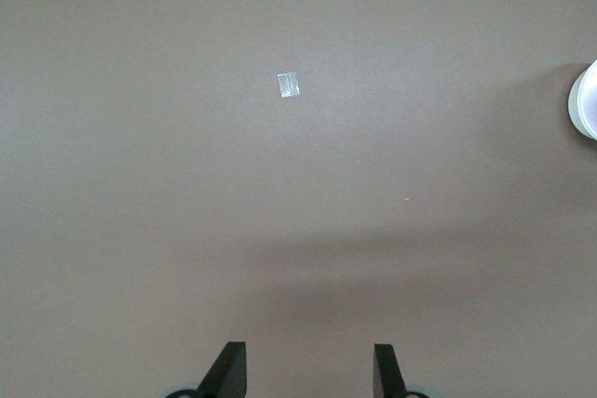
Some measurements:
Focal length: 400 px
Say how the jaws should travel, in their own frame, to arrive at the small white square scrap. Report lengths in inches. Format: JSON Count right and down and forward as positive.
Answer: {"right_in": -2, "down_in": -8, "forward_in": 15}
